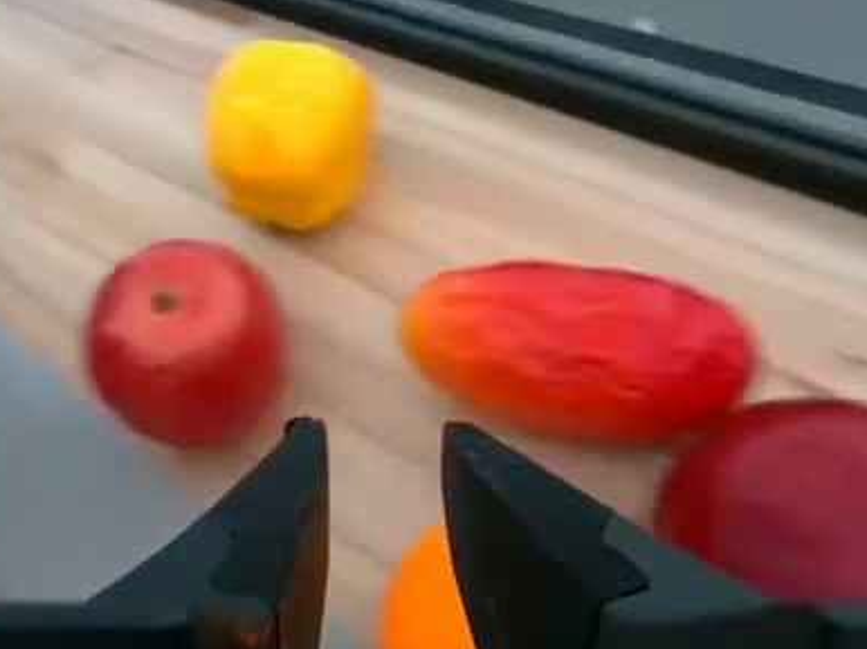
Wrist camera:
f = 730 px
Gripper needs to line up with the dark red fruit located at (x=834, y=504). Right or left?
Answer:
right
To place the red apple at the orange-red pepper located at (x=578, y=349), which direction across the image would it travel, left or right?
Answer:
right
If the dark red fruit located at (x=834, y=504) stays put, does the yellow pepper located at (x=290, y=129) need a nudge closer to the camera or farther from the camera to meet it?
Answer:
closer
